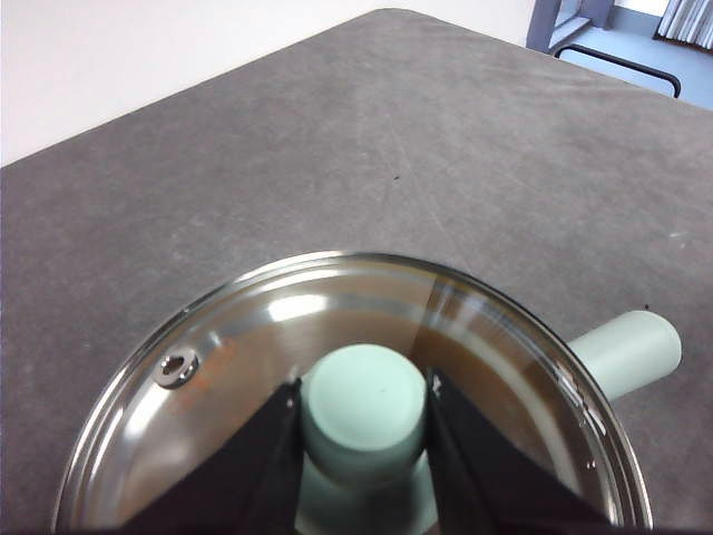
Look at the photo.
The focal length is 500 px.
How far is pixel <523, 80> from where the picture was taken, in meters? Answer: Roughly 0.662 m
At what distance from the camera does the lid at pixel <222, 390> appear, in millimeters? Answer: Roughly 170 mm
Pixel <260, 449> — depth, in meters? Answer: Roughly 0.086 m
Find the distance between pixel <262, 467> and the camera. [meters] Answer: Roughly 0.081 m
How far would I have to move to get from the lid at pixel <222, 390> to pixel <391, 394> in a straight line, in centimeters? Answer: Roughly 8.1 cm
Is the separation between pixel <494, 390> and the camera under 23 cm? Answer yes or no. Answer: Yes
